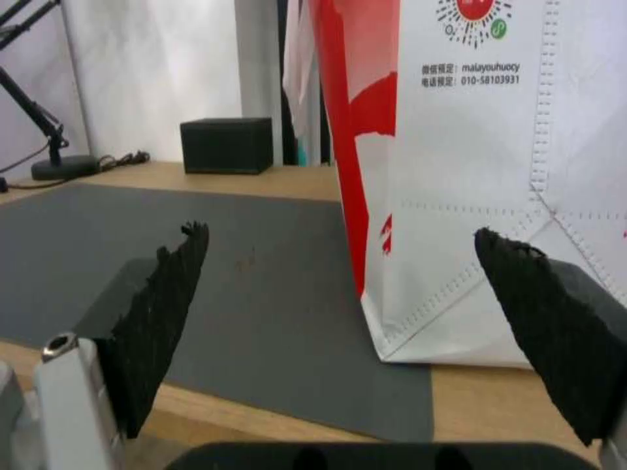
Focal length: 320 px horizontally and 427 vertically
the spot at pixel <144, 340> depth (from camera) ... 84 mm
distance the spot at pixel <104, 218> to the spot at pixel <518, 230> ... 642 mm
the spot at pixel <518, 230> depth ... 219 mm
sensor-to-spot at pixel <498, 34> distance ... 198 mm
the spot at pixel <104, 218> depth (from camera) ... 583 mm
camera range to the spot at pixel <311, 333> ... 312 mm
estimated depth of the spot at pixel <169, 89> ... 915 mm
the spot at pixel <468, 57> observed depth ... 204 mm
